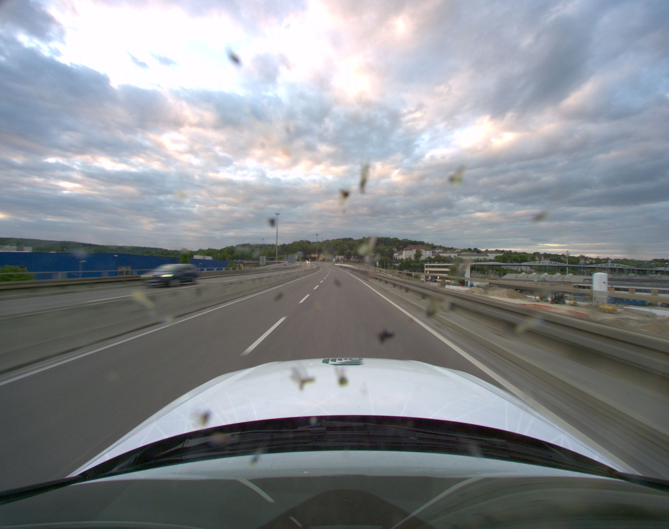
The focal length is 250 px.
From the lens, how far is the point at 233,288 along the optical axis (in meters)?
13.5

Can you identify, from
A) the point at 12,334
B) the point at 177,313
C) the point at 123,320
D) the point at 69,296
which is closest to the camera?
the point at 12,334

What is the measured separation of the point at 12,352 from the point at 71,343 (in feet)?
2.32

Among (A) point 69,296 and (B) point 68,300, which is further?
(A) point 69,296

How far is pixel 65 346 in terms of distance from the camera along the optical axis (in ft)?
15.3

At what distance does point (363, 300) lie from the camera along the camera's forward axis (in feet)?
35.5

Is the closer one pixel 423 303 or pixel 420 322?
pixel 420 322

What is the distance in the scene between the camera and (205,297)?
34.5ft

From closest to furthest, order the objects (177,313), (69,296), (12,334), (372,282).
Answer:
(12,334) < (177,313) < (69,296) < (372,282)

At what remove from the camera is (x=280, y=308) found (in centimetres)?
903

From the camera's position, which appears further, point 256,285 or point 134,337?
point 256,285

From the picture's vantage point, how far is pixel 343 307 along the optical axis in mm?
9049

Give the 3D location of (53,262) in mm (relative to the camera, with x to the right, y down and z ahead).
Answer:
(-63041, -162, 55151)

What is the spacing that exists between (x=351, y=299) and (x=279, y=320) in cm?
486

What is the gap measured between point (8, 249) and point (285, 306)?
331 feet

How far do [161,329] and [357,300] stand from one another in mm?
6962

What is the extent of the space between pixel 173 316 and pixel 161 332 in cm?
176

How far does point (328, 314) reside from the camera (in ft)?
25.6

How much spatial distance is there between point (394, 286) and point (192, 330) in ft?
36.2

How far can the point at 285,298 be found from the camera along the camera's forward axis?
11832 millimetres

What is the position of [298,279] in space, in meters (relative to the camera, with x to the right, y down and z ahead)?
(-4.53, 1.79, 27.88)

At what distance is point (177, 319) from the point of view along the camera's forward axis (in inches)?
290

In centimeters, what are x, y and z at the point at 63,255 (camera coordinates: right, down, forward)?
(-6118, -168, 5545)
